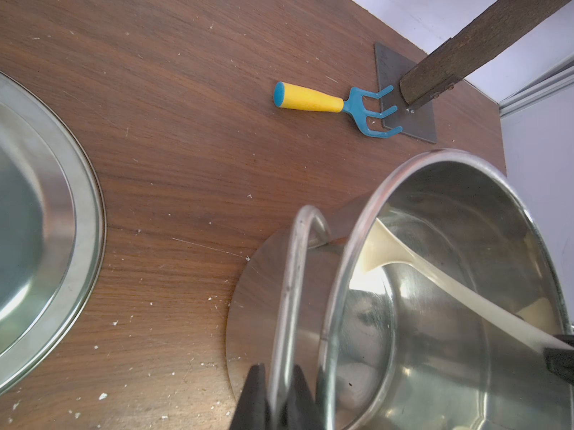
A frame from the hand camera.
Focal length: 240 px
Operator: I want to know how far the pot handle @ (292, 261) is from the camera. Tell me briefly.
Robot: From the lens, the pot handle @ (292, 261) is about 91 millimetres away.
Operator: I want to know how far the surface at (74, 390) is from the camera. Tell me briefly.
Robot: From the lens, the surface at (74, 390) is about 174 millimetres away.
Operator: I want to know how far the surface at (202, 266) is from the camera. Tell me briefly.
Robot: From the lens, the surface at (202, 266) is about 243 millimetres away.
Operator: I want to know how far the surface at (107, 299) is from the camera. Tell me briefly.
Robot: From the lens, the surface at (107, 299) is about 197 millimetres away.
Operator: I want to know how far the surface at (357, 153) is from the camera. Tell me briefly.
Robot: From the lens, the surface at (357, 153) is about 396 millimetres away.
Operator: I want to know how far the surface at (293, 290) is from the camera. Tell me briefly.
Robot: From the lens, the surface at (293, 290) is about 87 millimetres away.
